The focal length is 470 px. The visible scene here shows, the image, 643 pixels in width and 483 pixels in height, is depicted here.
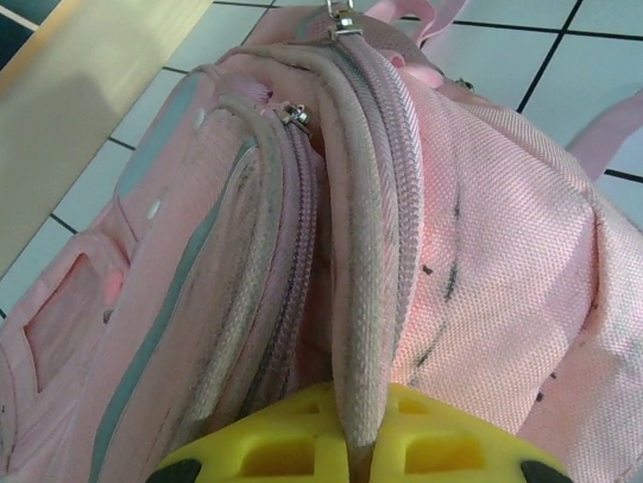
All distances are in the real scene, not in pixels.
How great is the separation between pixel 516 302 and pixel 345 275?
0.038 m

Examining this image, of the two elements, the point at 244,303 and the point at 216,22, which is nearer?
the point at 244,303

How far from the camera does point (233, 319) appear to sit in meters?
0.086

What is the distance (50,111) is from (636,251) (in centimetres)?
51.2

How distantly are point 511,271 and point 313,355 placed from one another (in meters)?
0.042

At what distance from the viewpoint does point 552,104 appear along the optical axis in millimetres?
295

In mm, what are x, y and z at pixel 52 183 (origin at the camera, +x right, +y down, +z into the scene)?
(-275, -59, 490)

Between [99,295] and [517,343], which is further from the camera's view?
[99,295]

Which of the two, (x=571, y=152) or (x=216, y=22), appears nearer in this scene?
(x=571, y=152)

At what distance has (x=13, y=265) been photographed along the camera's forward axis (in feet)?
1.588

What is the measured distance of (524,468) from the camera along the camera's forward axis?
0.202 feet

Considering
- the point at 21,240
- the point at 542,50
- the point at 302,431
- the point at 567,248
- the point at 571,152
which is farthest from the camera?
the point at 21,240

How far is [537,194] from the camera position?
0.094 metres

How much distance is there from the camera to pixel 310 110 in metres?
0.098

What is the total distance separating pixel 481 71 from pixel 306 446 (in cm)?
32.4

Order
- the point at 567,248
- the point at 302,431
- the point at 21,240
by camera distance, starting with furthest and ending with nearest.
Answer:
the point at 21,240
the point at 567,248
the point at 302,431

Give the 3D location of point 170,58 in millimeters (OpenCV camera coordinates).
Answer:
(-169, -205, 532)

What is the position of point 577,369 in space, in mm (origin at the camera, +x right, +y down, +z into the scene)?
(54, 27, 97)

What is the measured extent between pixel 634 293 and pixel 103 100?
52.2cm

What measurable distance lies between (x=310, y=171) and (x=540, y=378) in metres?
0.063

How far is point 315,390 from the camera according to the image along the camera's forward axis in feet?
0.288

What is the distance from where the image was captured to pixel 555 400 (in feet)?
0.322

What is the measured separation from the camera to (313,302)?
0.089 meters
